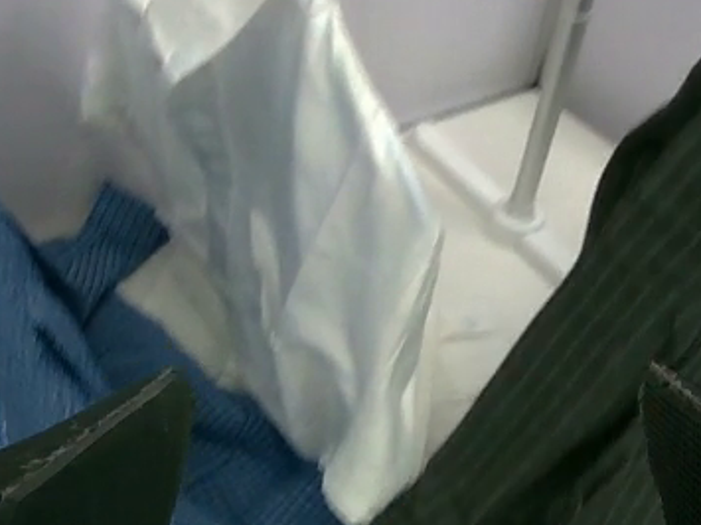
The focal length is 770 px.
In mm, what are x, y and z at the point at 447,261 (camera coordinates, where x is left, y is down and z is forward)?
(-100, -1, 792)

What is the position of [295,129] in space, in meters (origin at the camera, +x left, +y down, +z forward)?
(0.025, -0.061, 0.360)

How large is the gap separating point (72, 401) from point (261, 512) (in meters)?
0.182

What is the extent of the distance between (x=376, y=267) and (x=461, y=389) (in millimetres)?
335

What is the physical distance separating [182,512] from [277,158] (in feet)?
0.836

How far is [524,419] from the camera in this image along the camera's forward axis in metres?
0.426

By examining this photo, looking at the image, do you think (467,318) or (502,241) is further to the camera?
(502,241)

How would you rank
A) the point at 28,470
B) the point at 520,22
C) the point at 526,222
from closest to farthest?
the point at 28,470
the point at 526,222
the point at 520,22

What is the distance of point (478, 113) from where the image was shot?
1.003 m

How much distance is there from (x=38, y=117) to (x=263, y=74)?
0.398 m

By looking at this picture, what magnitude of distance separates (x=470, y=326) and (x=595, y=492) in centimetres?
29.2

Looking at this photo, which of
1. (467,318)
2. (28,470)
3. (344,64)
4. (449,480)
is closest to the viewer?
(28,470)

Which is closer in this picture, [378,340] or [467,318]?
[378,340]

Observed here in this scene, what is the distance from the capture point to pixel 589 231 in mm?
420

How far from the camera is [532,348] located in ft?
1.390

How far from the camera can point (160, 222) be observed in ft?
2.530

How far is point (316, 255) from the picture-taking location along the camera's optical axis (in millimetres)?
375

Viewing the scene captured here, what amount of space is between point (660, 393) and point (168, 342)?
0.545 m

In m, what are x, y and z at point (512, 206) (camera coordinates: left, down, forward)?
(-0.170, -0.059, 0.802)

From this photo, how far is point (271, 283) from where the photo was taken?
0.450 metres

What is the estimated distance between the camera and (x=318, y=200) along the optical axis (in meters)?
0.362

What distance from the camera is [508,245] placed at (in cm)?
81.4

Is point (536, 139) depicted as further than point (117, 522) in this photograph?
Yes
